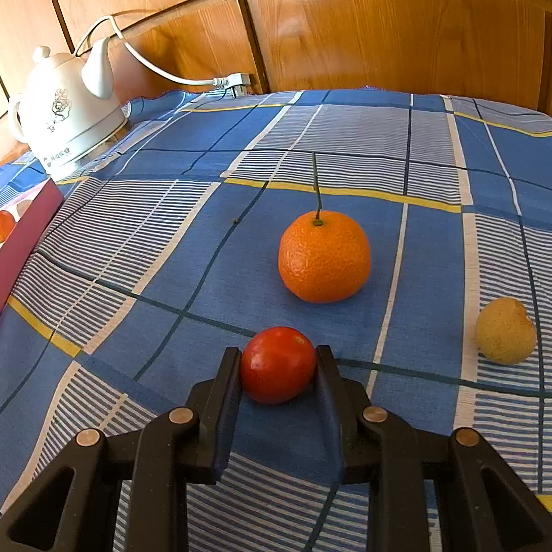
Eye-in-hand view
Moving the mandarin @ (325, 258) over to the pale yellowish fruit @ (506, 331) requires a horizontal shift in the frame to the right.
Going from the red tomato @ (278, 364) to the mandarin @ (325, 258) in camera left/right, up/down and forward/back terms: 1.9 cm right, 3.7 cm up and 2.1 cm forward.
